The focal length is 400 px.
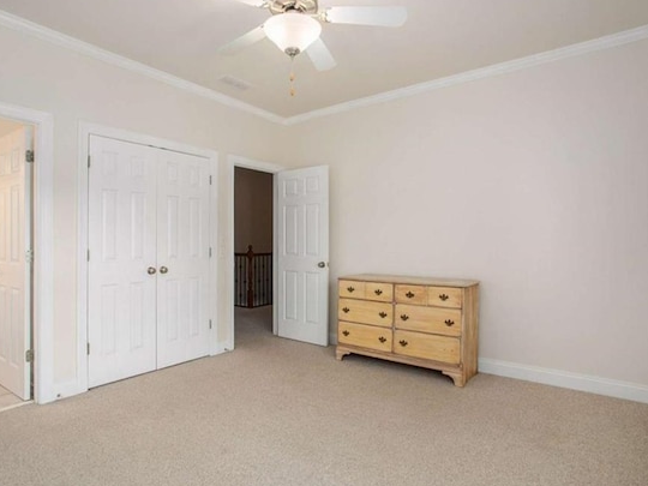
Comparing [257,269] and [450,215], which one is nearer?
[450,215]

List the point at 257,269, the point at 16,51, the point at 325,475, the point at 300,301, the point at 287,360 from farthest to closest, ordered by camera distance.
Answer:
the point at 257,269, the point at 300,301, the point at 287,360, the point at 16,51, the point at 325,475

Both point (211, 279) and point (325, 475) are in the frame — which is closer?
point (325, 475)

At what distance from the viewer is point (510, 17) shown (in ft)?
9.35

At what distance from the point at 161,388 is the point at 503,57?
13.1ft

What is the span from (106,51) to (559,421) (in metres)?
4.40

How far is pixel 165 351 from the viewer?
3.80 metres

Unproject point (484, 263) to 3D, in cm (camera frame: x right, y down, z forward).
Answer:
(148, 19, 379)

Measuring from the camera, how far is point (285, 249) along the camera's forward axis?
5.03 m

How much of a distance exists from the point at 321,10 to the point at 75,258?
258 centimetres

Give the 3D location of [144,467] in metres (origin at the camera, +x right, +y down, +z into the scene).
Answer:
(-0.96, 1.20, 2.14)

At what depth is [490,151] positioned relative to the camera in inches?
148

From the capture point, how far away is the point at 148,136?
3625 mm

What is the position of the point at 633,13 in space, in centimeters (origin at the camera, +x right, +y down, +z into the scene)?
(212, -158, 284)

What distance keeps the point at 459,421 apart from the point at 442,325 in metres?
0.91

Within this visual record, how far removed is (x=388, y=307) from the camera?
380 centimetres

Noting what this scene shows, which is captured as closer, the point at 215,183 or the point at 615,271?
the point at 615,271

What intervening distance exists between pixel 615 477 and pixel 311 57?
2.91 m

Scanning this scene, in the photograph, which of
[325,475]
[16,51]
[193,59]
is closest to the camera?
[325,475]

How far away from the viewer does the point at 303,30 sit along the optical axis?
7.12 feet

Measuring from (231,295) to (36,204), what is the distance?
2069 mm

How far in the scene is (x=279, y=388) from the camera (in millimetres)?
3305

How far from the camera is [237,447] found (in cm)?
237
